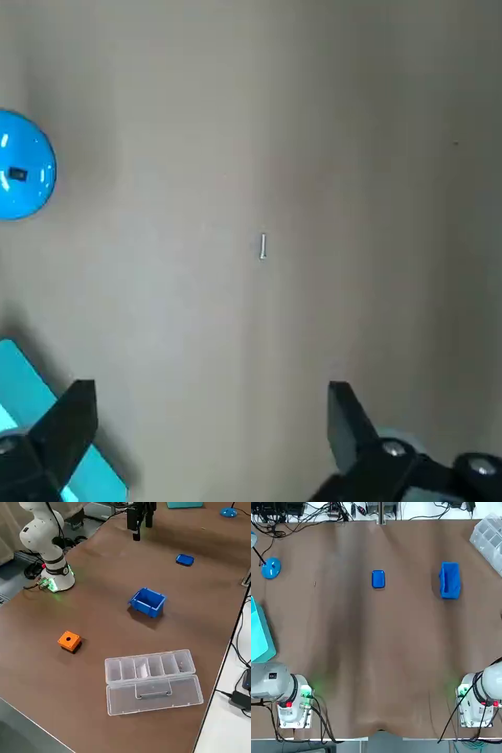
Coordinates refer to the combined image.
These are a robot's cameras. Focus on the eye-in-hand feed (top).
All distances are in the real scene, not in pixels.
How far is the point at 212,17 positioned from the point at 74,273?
0.38 meters

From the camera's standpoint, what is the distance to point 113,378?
0.58m

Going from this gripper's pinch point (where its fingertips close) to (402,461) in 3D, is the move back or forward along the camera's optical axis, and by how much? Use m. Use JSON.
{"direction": "back", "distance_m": 0.062}

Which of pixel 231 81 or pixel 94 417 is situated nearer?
pixel 94 417

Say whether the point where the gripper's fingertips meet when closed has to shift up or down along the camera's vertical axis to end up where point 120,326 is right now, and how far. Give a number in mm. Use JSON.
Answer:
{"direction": "down", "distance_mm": 55}

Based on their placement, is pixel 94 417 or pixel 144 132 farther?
pixel 144 132

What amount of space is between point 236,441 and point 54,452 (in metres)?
0.55

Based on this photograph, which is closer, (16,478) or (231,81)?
(16,478)

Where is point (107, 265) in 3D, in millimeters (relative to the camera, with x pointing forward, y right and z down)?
(553, -199, 20)

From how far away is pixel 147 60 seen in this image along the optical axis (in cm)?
50.9

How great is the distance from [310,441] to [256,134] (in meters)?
0.45

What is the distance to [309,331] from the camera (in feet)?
1.90

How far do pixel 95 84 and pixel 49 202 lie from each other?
0.543 ft

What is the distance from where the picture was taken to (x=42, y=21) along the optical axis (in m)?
0.50

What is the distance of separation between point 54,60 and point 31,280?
29.3 cm

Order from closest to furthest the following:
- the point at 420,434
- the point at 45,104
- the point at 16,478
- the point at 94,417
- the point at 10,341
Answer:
the point at 16,478, the point at 94,417, the point at 45,104, the point at 10,341, the point at 420,434

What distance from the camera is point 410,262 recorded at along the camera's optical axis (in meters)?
0.57

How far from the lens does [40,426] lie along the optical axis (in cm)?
10.7

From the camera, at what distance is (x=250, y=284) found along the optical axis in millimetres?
565

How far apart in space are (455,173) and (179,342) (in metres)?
0.44

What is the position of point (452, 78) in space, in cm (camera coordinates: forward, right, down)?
(52.5, 25.7, -22.0)

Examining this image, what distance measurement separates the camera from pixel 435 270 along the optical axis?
56.9 centimetres

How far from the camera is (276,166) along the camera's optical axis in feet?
1.76

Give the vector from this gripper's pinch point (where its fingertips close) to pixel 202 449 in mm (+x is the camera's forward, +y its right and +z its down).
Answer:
(453, -60, 249)

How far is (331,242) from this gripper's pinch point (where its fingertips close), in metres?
0.43

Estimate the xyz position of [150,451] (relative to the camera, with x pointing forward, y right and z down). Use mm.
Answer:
(606, -154, 306)

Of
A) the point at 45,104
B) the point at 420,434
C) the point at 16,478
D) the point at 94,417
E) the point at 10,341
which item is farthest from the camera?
the point at 420,434
